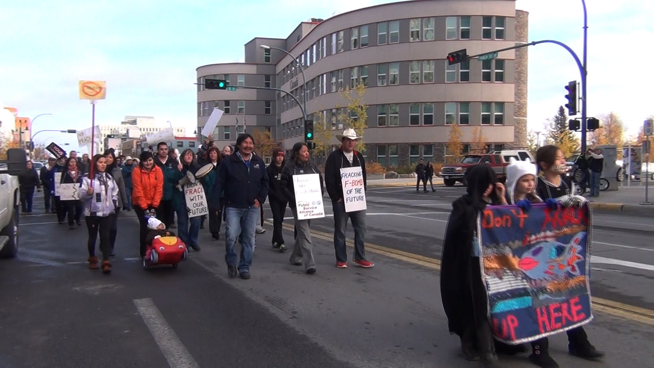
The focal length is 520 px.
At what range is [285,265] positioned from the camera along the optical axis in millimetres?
7930

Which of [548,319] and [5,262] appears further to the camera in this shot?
[5,262]

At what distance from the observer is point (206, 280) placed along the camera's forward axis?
697 centimetres

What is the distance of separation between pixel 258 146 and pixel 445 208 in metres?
48.2

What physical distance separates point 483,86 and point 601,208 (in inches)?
1143

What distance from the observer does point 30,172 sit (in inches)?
624

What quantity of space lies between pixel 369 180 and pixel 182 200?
30.9 m

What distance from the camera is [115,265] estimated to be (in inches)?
312

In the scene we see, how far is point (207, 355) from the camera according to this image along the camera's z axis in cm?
438

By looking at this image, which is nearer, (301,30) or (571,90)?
(571,90)

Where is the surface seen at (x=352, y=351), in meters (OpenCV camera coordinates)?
(0.22, 1.43, 4.46)

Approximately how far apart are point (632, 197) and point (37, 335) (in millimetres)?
21115

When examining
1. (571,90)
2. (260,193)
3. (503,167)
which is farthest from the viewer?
(503,167)

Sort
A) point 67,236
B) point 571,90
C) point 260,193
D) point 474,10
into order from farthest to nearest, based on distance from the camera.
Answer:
1. point 474,10
2. point 571,90
3. point 67,236
4. point 260,193

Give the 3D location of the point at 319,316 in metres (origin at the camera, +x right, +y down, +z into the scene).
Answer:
(-0.08, 1.37, 5.40)

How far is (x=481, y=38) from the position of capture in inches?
1751

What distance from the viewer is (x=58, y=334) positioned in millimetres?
4926

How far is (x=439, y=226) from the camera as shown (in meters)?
12.2

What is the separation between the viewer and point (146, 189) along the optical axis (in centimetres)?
786

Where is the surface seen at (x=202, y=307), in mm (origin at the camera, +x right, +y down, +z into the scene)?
(-1374, 1359, 5742)

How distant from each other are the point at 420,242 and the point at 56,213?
11641 mm

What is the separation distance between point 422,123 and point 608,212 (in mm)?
29668
